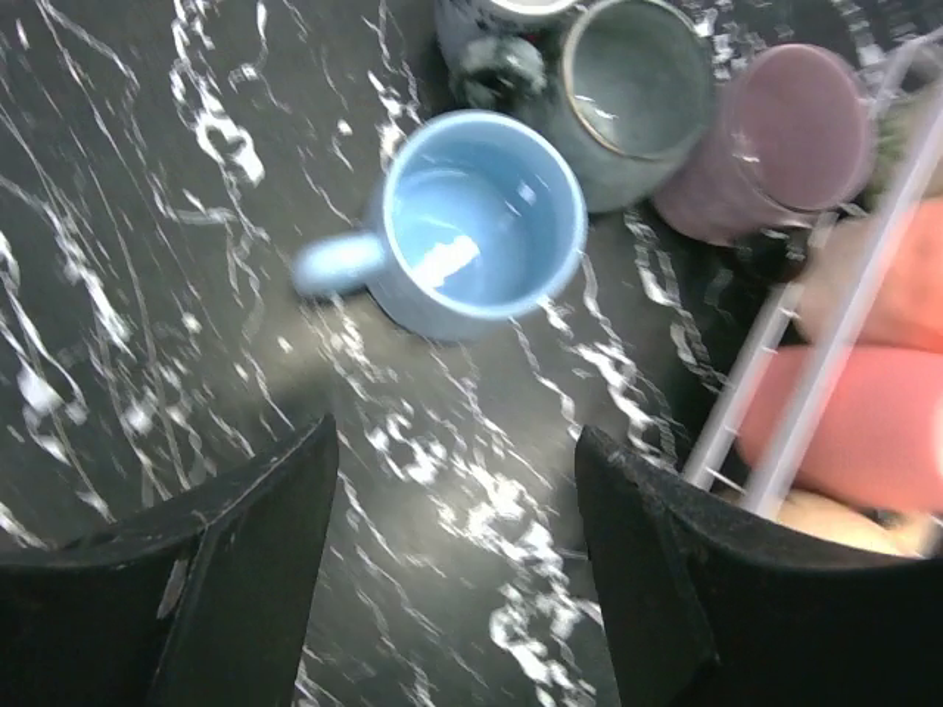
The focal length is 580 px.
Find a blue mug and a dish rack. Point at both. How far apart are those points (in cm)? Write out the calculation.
Blue mug: pixel (473, 236), depth: about 33.3 cm
Dish rack: pixel (784, 298), depth: about 32.4 cm
Offset in the image plane: about 17.9 cm
Depth offset = 33.3 - 32.4 = 0.9 cm
Distance = sqrt(offset in the image plane^2 + depth offset^2) = sqrt(17.9^2 + 0.9^2) = 17.9 cm
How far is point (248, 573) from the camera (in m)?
0.088
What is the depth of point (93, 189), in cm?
29.4
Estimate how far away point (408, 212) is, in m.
0.320
